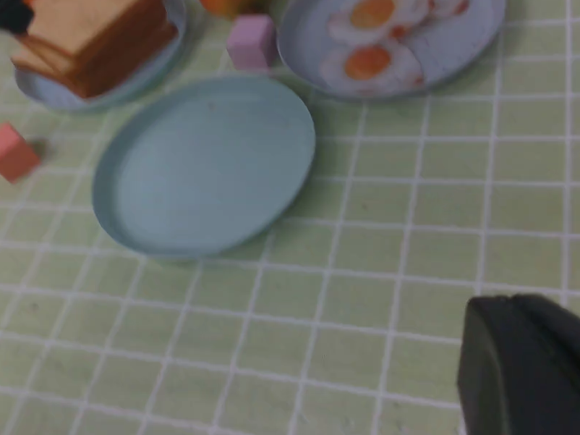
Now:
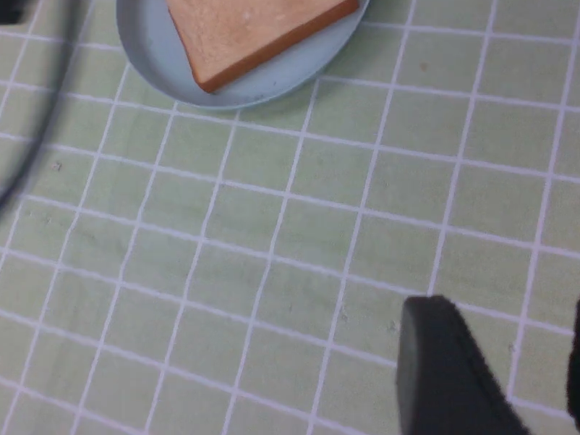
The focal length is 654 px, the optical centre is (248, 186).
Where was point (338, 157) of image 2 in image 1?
[294, 280]
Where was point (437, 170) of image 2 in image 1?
[381, 285]
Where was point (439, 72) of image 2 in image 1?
[378, 209]
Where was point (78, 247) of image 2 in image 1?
[45, 376]
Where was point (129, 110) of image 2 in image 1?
[108, 252]
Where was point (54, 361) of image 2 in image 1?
out of view
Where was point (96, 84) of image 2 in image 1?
[80, 233]
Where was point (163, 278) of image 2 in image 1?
[127, 399]
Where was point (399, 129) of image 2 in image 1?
[347, 255]
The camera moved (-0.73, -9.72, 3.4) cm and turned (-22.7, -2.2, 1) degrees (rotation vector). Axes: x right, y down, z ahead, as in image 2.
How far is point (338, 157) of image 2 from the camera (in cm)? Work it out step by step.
Match in image 1: (294, 280)
Lens distortion: small
With the camera's turn undone = (294, 280) rotated by (22.7, 2.2, -1) degrees = (320, 15)
Parallax in y = 15 - 157 = -142 px
Pixels from centre = 15 - 186 = -171 px
Depth = (focal length × move down - pixels from centre × move ahead) / parallax = (654 × (-9.72) - (-171) × 3.4) / (-142) = (-6356.88 - (-581.4)) / (-142) = -5775.48 / (-142) = 40.7 cm
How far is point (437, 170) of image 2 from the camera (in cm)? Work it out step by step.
Match in image 1: (381, 285)
Lens distortion: small
With the camera's turn undone = (381, 285) rotated by (22.7, 2.2, -1) degrees = (410, 19)
Parallax in y = 19 - 170 = -151 px
Pixels from centre = 19 - 186 = -167 px
Depth = (focal length × move down - pixels from centre × move ahead) / parallax = (654 × (-9.72) - (-167) × 3.4) / (-151) = (-6356.88 - (-567.8)) / (-151) = -5789.08 / (-151) = 38.3 cm
